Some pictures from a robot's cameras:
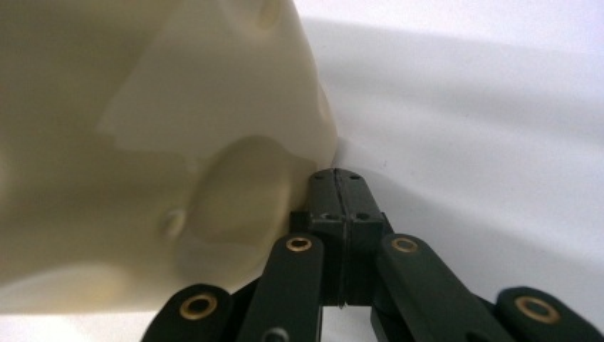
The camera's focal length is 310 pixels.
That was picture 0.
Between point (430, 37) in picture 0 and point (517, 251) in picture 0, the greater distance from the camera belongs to point (430, 37) in picture 0.
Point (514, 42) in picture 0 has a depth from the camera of 12 centimeters.
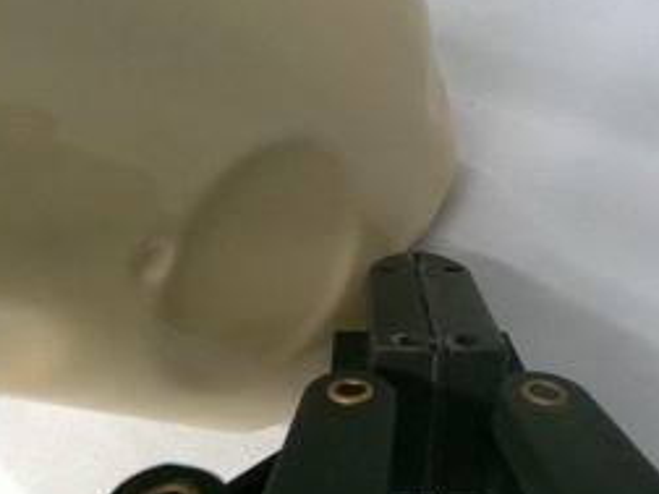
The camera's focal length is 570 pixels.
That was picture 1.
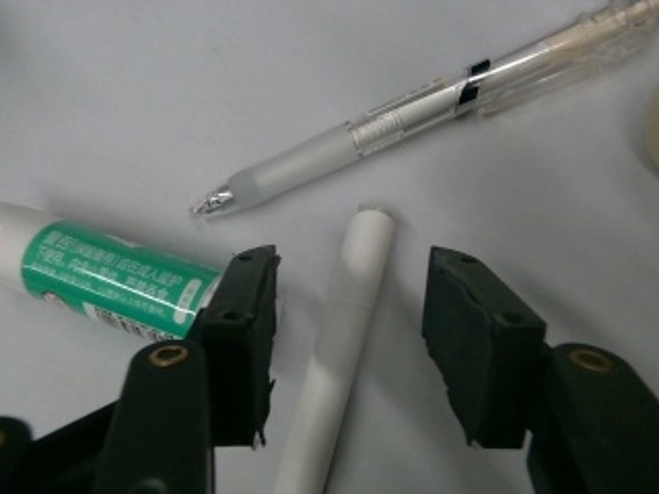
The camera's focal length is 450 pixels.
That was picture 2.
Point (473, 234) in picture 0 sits 10 centimeters from the camera.
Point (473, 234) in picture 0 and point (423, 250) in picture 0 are 5 centimeters apart.
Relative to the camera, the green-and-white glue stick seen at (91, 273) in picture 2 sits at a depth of 12 centimeters.
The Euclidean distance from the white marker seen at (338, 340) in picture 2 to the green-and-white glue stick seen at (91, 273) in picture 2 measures 7 centimeters.
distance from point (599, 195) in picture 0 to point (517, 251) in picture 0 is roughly 3 centimeters
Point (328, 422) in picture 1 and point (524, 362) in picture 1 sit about 5 centimeters from each other.
